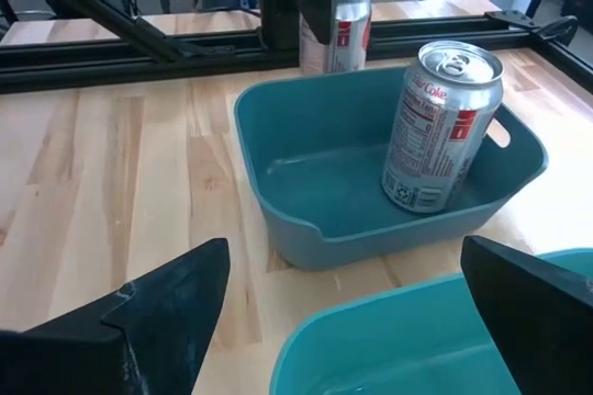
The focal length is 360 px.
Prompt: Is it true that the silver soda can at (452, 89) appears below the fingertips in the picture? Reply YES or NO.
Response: NO.

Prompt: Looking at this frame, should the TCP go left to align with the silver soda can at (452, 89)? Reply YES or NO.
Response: NO.

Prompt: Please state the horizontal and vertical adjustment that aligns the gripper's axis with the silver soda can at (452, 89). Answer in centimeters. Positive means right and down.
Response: 7.0, -4.1

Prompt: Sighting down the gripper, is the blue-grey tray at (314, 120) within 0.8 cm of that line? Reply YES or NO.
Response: NO.

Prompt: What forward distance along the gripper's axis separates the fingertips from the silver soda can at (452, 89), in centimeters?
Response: 13.4

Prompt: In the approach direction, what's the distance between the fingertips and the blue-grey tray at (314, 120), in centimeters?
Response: 22.4

